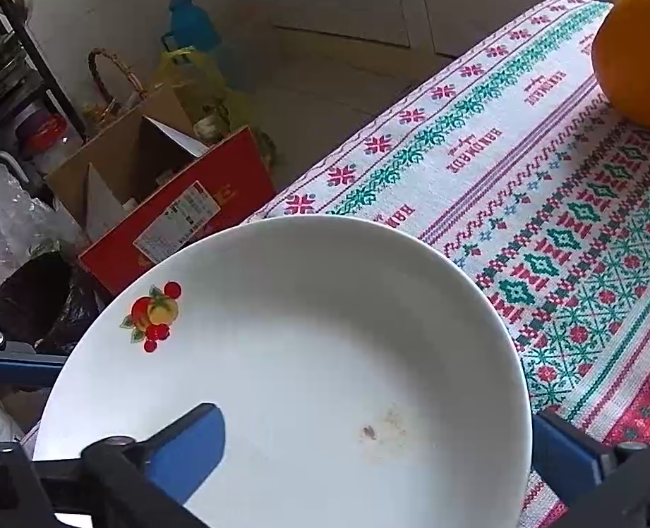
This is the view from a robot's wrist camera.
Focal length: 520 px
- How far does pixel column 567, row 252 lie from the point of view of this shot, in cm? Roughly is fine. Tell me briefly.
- Somewhere near 20 cm.
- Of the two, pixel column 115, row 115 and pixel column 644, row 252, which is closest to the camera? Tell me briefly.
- Pixel column 644, row 252 is closer to the camera.
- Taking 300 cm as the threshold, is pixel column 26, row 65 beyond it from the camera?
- no
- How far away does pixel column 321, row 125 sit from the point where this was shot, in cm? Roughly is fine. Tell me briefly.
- I'd say 134 cm.
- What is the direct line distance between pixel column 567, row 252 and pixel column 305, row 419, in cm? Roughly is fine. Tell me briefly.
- My estimate is 13 cm.
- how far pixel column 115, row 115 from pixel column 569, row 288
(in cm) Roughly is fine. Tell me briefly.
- roughly 125 cm
